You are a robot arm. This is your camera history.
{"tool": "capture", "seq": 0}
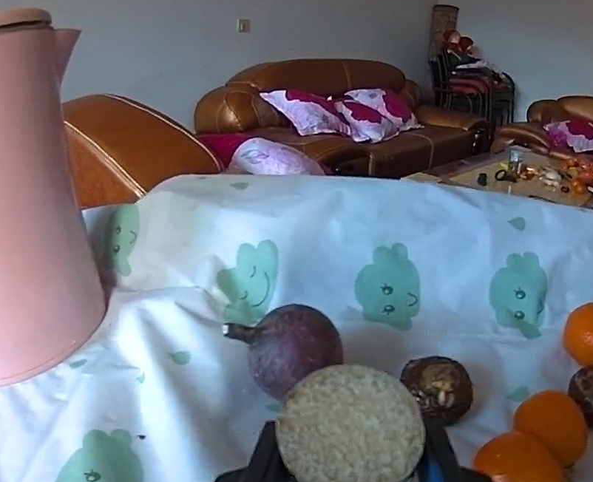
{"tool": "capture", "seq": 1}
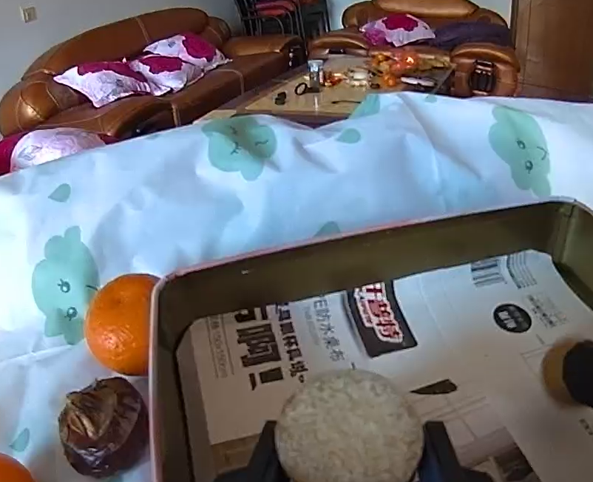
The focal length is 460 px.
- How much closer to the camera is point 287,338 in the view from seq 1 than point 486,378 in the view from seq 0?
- 4.1 cm
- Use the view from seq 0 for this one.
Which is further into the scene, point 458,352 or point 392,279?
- Point 392,279
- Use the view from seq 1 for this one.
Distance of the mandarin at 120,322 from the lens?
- 17.7 cm
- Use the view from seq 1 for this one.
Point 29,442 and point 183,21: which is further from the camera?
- Point 183,21
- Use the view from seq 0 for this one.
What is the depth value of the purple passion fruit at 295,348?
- 20.0 cm
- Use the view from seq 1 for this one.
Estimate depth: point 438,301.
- 20.1 cm
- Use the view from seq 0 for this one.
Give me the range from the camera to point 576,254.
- 28.4 cm
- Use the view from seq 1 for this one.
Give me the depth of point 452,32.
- 307.4 cm
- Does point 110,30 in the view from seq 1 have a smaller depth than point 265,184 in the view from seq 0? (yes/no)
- No
